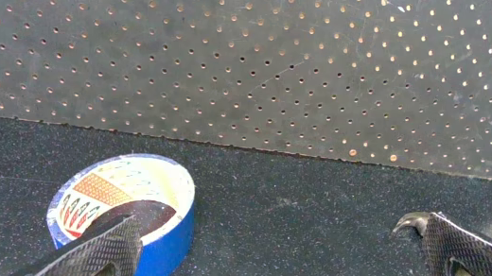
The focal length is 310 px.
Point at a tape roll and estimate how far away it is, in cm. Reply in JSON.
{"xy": [140, 183], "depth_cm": 25.6}
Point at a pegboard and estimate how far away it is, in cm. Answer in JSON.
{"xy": [389, 58], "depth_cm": 32.5}
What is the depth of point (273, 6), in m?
0.300
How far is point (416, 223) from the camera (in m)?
0.287
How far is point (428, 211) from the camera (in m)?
0.322
